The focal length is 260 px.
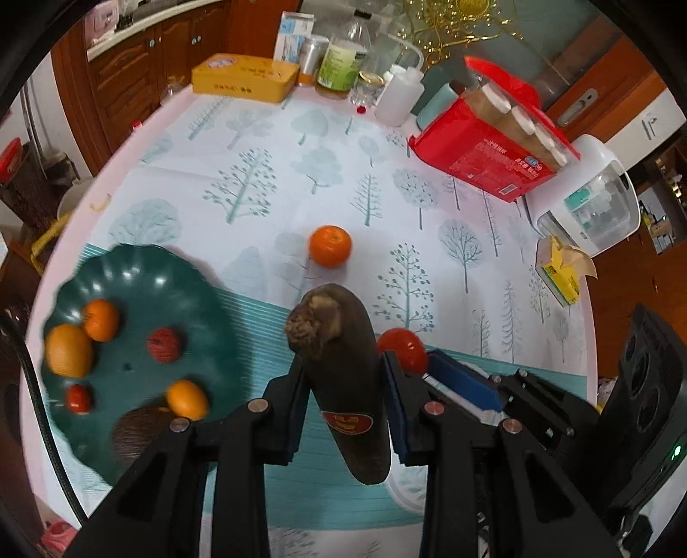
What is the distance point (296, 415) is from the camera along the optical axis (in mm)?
82

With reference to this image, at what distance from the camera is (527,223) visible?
1.624 feet

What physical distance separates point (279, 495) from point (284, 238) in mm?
271

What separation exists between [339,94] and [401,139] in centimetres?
15.0

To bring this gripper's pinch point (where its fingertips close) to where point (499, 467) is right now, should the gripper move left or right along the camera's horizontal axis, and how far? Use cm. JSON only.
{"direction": "right", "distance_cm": 4.6}

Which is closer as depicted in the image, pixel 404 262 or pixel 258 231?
pixel 258 231

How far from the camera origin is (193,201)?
0.261 metres

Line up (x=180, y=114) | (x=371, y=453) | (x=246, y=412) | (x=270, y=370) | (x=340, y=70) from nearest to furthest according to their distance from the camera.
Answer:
(x=246, y=412) < (x=371, y=453) < (x=270, y=370) < (x=180, y=114) < (x=340, y=70)

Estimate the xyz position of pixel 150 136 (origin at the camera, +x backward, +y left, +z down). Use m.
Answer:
(-0.267, 0.288, -0.233)

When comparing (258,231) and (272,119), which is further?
(272,119)

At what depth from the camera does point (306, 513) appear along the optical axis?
0.192 meters

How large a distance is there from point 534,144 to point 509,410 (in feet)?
1.431

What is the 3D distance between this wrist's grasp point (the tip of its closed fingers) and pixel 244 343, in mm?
140

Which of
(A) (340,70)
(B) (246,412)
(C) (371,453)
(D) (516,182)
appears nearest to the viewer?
(B) (246,412)

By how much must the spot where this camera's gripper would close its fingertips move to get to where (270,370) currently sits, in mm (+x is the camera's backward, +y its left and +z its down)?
(-104, 67, 39)

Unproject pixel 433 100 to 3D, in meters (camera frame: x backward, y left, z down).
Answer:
(-0.407, -0.184, -0.384)

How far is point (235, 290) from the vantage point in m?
0.247

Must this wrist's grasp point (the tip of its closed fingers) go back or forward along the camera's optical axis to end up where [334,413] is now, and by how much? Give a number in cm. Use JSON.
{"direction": "back", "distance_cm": 2.1}

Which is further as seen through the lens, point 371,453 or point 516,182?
point 516,182

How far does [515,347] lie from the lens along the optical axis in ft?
1.148

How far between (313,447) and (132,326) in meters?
0.211

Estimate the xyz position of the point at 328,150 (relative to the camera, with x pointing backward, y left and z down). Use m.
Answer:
(-0.353, 0.020, -0.210)

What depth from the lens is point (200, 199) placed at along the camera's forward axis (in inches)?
10.42

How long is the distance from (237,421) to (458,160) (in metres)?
0.483

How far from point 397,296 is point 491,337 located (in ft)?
0.553

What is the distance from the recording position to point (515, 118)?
0.279 metres

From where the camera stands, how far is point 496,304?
0.362m
